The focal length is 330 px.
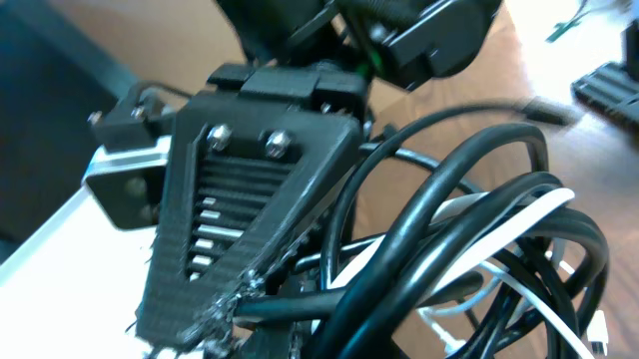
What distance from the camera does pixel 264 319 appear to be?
0.07 meters

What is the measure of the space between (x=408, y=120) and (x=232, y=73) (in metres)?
0.70

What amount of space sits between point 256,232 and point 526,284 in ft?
0.30

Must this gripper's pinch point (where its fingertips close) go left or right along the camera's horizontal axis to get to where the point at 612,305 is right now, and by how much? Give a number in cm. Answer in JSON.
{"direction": "right", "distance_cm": 27.6}

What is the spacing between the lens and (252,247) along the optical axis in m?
0.08

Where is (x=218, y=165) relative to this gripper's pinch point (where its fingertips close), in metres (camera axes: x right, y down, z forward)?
(-0.032, -0.038, 0.007)

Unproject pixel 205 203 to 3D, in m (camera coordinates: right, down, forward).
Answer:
(-0.034, 0.007, 0.095)

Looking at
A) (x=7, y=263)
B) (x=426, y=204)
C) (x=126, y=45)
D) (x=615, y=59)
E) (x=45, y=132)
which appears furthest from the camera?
(x=45, y=132)

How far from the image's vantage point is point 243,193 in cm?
9.6

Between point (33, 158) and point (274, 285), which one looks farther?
point (33, 158)

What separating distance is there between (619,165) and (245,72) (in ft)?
1.54

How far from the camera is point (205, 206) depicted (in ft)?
0.31

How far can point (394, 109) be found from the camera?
0.86 m

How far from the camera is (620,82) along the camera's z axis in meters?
0.45

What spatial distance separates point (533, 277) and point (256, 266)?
0.09 metres

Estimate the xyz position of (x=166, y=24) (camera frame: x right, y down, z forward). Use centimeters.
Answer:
(-36.8, -36.8, 76.0)

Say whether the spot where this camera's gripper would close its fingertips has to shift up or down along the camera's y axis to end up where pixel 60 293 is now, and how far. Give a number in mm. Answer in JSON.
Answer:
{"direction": "down", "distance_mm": 133}

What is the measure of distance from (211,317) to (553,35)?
2.677 feet

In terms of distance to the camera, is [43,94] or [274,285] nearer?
[274,285]

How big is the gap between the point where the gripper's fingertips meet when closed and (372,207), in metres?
0.56

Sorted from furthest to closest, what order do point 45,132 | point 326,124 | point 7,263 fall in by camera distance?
point 45,132 → point 7,263 → point 326,124

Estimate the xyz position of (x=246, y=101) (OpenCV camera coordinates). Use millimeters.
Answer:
(-26, -27, 113)

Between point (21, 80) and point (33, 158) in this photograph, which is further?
point (33, 158)

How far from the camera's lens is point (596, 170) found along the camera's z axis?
400 mm

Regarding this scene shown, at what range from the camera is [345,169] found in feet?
0.32

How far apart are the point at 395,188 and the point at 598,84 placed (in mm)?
346

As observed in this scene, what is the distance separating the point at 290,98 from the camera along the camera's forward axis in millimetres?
113
